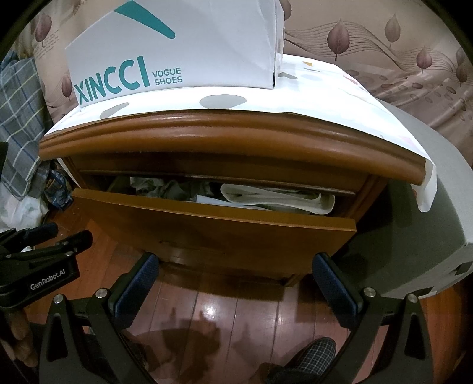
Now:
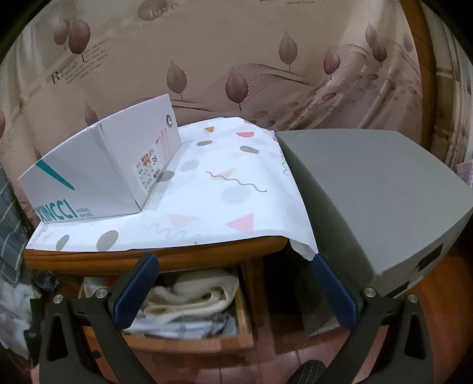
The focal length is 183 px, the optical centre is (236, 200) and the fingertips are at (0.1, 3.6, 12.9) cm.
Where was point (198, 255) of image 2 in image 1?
[359, 143]
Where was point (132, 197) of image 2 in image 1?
[272, 64]
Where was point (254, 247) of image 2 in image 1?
[405, 168]
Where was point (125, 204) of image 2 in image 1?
[256, 69]
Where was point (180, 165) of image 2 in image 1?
[299, 74]
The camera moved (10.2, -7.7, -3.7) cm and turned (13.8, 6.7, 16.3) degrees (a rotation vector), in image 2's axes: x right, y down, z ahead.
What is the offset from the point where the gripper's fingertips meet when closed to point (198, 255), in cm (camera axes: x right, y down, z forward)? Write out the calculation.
Match in image 1: (359, 143)
Lens distortion: too large to triangulate
Depth by eye ≈ 15.1 cm
Right of the camera ≈ -3.3 cm
Down from the camera ≈ 4.7 cm
Offset = (right, down, depth) - fingertips = (-3.3, 4.7, 15.1) - (0.1, 3.6, 12.9) = (-3.4, 1.1, 2.2) cm
If I closed now, would that point be between the fingertips? no
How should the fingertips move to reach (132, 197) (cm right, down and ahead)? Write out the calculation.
Match in image 1: (272, 64)
Lens distortion: too large to triangulate
Depth by eye ≈ 17.9 cm
Right of the camera ≈ -11.4 cm
Down from the camera ≈ -0.4 cm
Offset = (right, down, depth) - fingertips = (-11.4, -0.4, 17.9) - (0.1, 3.6, 12.9) = (-11.5, -4.0, 5.0) cm
If I closed now, would that point be between the fingertips? no
